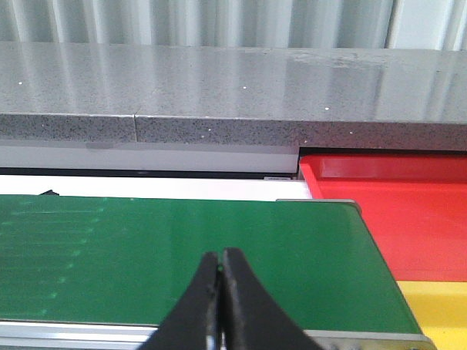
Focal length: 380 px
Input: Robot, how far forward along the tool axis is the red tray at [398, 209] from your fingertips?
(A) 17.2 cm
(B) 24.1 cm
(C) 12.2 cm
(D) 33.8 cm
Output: (D) 33.8 cm
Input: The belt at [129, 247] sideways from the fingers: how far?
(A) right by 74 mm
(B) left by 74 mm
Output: (B) left by 74 mm
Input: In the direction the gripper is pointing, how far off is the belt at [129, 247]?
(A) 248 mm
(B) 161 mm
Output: (B) 161 mm
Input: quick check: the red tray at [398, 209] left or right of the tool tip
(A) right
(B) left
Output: (A) right
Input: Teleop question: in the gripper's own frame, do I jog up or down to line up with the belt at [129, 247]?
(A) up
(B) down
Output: (B) down
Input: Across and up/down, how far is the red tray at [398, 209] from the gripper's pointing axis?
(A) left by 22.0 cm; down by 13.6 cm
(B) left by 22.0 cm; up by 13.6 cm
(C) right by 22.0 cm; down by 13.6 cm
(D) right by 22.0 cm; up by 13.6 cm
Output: (C) right by 22.0 cm; down by 13.6 cm
